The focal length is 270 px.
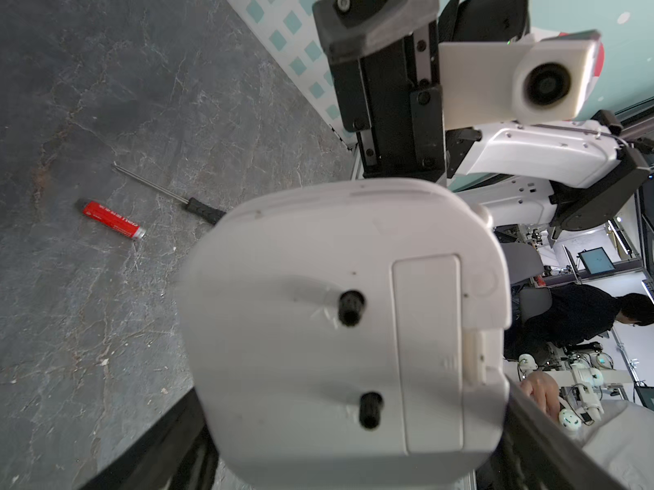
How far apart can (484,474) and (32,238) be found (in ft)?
1.070

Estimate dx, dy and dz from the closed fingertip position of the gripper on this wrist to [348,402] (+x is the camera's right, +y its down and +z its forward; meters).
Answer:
(-0.003, -0.012, -0.029)

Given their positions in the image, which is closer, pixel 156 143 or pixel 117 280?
pixel 117 280

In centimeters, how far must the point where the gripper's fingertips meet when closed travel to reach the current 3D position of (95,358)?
24.9

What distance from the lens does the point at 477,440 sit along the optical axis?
6.3cm

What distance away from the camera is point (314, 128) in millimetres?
567

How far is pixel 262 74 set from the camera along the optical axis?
498mm

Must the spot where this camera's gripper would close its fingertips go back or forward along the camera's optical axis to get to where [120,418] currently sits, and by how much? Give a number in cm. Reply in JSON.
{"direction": "forward", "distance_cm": 14.9}

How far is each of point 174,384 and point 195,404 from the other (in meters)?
0.245

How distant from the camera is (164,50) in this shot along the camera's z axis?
1.212ft

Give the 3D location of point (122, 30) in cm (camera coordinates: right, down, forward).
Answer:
(-23.8, -23.8, 33.9)

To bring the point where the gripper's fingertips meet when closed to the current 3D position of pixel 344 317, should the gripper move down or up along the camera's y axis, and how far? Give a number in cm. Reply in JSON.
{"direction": "up", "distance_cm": 3.3}

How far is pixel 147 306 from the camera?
27.9cm

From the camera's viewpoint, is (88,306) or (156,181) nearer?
(88,306)

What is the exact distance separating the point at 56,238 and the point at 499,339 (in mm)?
324

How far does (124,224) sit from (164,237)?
39 mm

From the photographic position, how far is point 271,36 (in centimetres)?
57.5

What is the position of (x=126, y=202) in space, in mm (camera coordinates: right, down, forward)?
(-198, -40, 292)

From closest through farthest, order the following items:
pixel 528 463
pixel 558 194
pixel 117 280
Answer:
1. pixel 528 463
2. pixel 117 280
3. pixel 558 194

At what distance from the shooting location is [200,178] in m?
0.356

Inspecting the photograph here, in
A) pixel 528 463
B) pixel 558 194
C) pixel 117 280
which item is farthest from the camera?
pixel 558 194

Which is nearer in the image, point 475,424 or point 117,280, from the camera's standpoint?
point 475,424

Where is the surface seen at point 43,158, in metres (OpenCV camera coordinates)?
(-0.243, -0.071, 0.257)

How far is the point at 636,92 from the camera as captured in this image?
1.573 feet

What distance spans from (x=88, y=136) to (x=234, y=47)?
291mm

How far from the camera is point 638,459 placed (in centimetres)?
79.9
